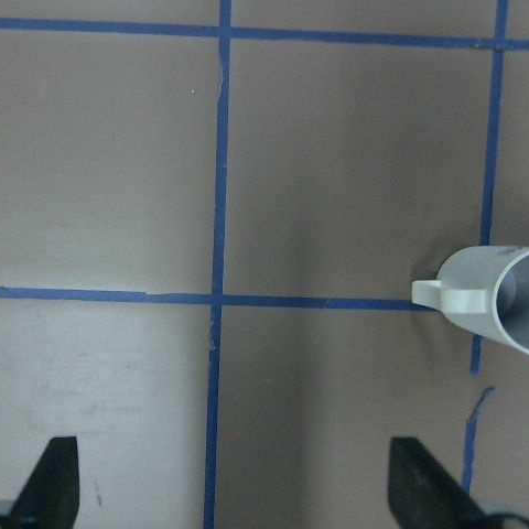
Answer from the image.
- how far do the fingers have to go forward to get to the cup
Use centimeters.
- 22.5 centimeters
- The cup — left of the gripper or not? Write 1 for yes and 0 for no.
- 0
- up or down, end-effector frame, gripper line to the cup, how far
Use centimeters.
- 1.5 centimeters up
